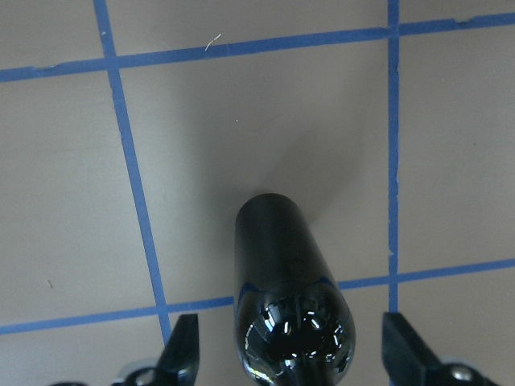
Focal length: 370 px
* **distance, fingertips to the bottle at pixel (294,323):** 2 cm.
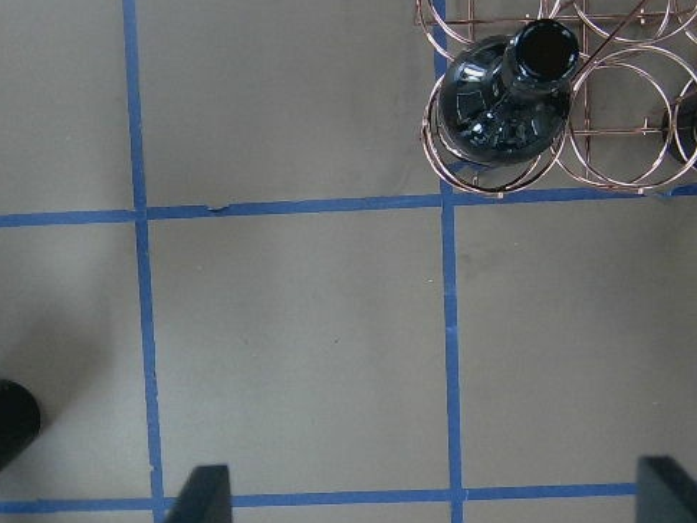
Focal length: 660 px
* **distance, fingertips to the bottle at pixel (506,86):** 19 cm.
